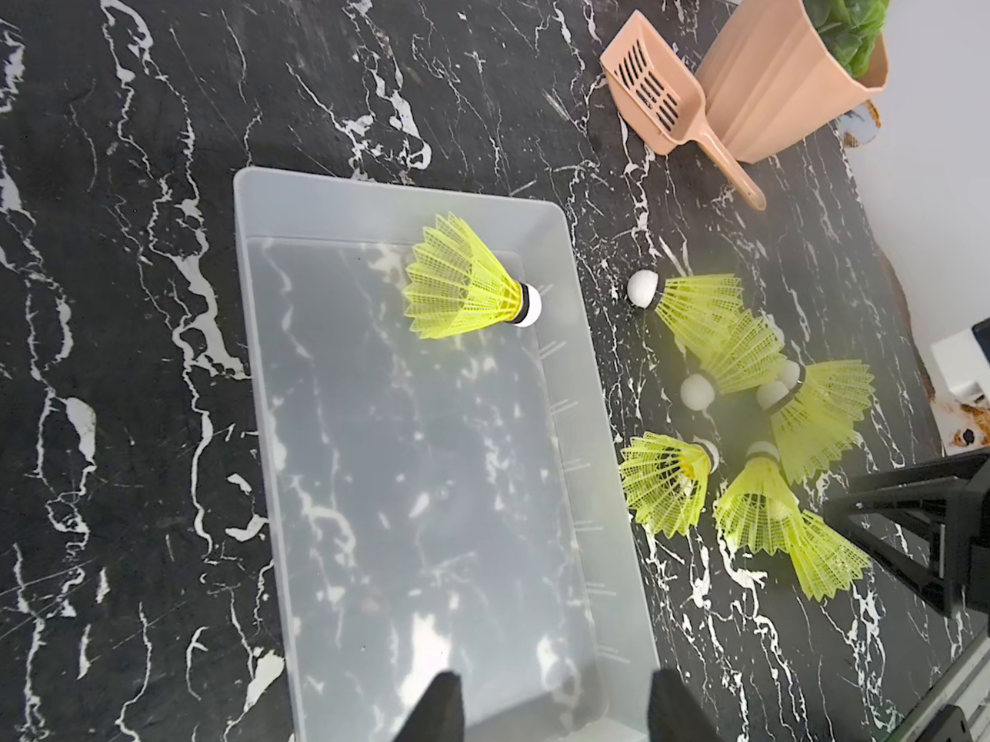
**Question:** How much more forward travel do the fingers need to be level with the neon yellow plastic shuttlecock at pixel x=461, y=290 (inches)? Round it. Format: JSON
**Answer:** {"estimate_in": 9}

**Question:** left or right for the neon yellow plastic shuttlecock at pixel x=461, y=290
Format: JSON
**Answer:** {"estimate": "left"}

